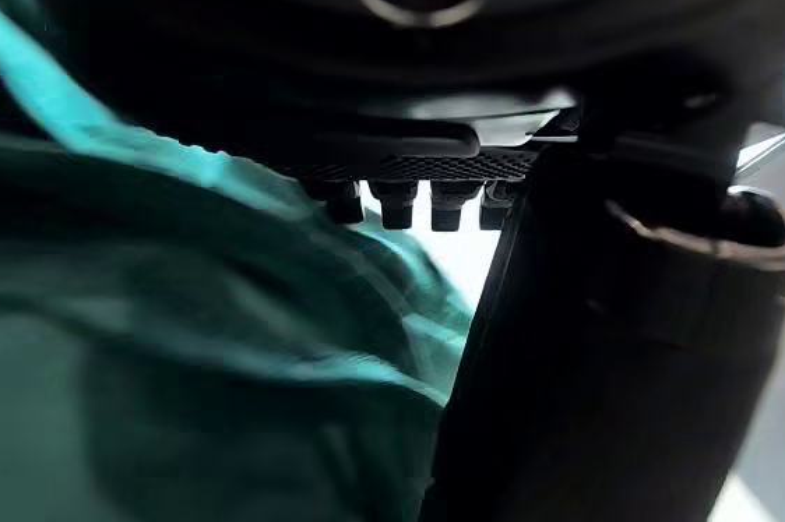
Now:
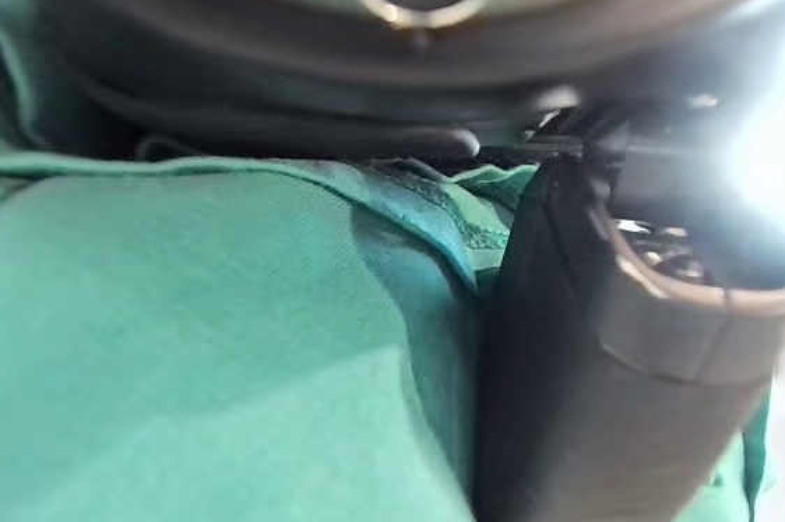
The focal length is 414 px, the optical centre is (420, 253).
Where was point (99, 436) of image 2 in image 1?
out of view
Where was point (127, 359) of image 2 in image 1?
out of view
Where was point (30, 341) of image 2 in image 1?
out of view
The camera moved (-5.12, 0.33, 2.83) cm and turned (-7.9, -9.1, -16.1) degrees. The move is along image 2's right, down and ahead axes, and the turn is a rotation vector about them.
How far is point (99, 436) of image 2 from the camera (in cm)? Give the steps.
Same point in image 1: out of view, so can't triangulate
Depth ≈ 4.7 cm
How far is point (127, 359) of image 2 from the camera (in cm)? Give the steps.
Same point in image 1: out of view, so can't triangulate
Depth ≈ 5.0 cm
